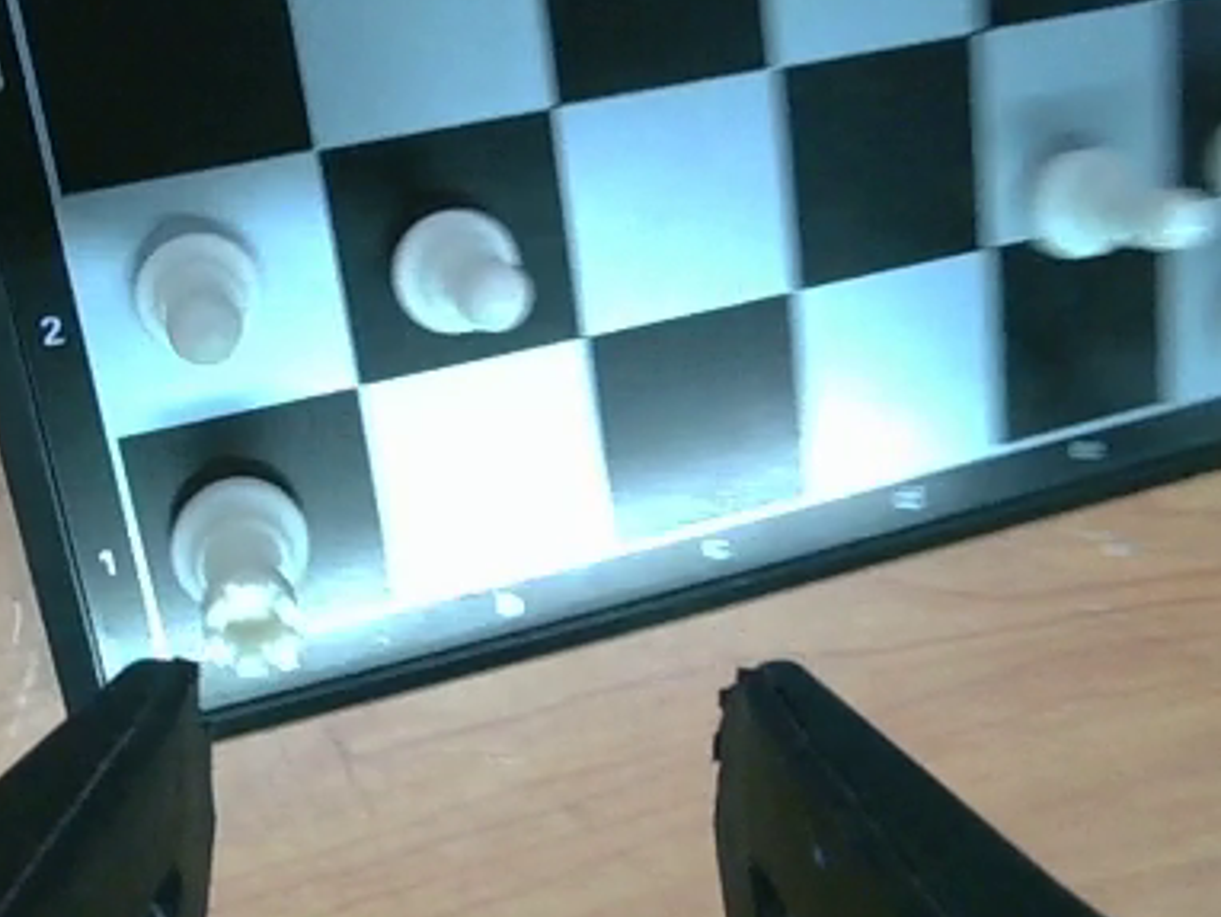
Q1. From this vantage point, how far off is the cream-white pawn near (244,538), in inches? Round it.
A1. Approx. 6 in

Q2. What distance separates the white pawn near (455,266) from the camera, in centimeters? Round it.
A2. Approx. 16 cm

